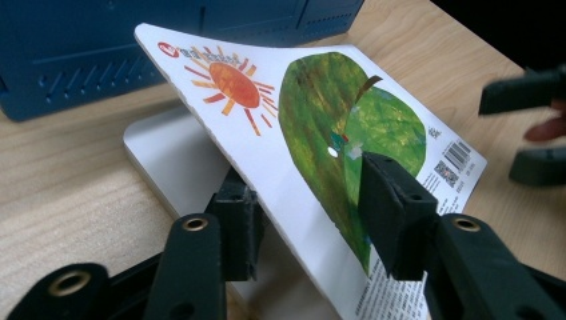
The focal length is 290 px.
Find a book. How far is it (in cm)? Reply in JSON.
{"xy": [295, 108], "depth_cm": 12.0}
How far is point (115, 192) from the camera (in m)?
0.114
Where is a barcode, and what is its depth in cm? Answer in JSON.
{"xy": [457, 155], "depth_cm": 20.9}
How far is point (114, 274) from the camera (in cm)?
9.9
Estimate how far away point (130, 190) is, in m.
0.117
